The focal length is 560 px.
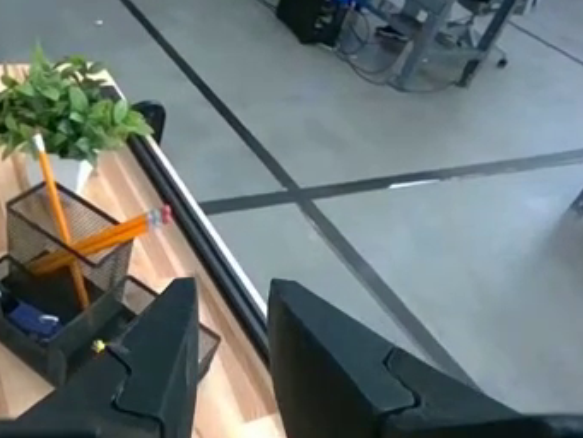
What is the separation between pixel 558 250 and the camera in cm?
249.4

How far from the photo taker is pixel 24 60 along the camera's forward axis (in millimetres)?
2439

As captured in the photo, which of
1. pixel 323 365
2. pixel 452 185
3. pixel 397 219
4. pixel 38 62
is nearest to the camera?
pixel 323 365

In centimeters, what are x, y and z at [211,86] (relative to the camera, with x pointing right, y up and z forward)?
(-40.4, 66.1, 275.0)

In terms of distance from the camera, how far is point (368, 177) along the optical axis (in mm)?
2521

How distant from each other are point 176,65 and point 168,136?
67.8cm

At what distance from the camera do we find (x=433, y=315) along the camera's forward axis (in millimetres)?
1949

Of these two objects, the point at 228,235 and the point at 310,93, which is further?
the point at 310,93

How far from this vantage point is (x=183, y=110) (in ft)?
8.204

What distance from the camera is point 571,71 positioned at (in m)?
4.494

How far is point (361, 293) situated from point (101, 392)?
6.199 ft

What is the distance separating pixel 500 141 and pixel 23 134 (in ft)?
9.910

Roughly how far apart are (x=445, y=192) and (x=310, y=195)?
679 millimetres

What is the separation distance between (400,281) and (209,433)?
64.29 inches

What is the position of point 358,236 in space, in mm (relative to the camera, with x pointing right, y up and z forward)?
(236, -66, 2153)

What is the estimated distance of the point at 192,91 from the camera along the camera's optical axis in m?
2.649

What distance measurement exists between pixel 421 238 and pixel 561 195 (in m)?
0.999

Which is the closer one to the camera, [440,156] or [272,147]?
[272,147]

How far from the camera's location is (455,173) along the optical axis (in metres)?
2.758

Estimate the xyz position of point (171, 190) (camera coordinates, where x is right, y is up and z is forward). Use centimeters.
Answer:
(-14.5, 3.4, 66.1)

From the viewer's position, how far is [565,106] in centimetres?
384.2

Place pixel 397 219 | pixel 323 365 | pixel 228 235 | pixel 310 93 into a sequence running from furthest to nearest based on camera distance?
pixel 310 93 → pixel 397 219 → pixel 228 235 → pixel 323 365
